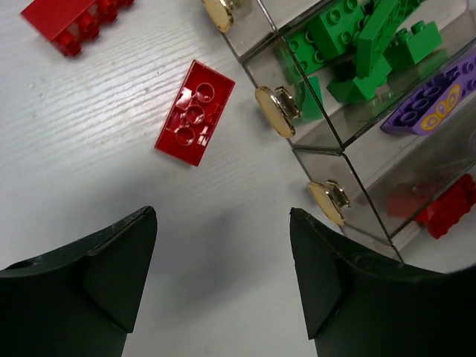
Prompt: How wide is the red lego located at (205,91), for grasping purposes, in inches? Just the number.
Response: 1.3

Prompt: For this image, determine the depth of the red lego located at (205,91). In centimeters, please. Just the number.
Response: 19.5

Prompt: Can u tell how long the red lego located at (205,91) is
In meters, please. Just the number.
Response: 0.062

